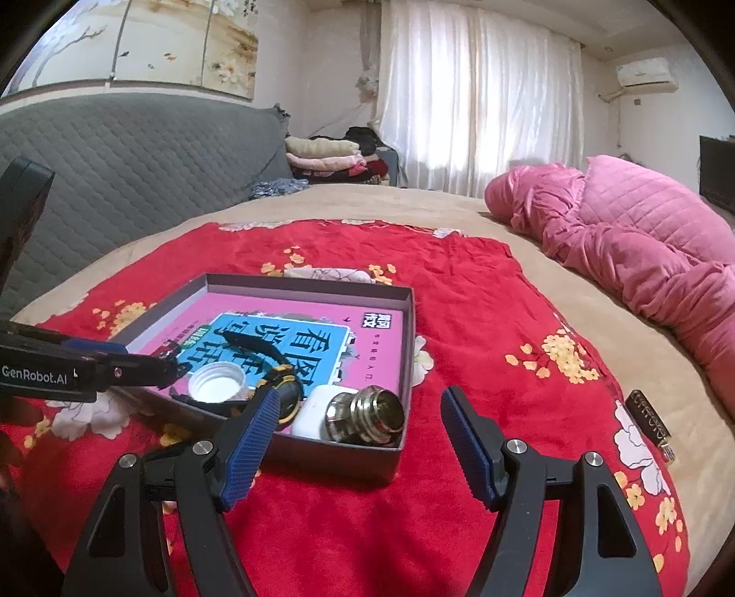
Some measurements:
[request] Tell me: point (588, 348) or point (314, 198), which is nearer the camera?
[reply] Point (588, 348)
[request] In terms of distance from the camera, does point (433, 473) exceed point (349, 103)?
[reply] No
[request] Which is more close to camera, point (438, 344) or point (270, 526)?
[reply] Point (270, 526)
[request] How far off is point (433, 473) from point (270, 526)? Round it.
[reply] ~4 inches
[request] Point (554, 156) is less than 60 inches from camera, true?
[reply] No
